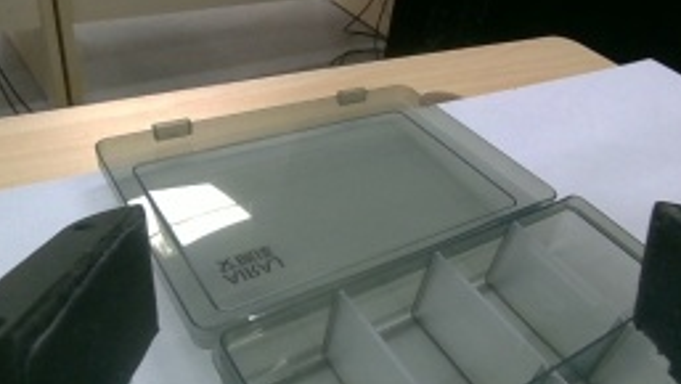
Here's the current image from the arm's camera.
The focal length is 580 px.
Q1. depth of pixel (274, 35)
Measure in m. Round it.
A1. 2.06

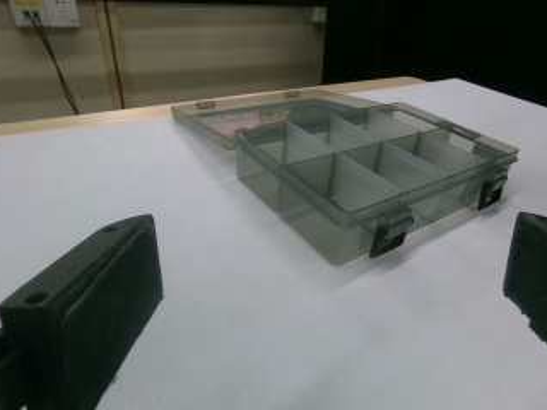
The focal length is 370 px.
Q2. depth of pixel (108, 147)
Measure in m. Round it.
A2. 0.34

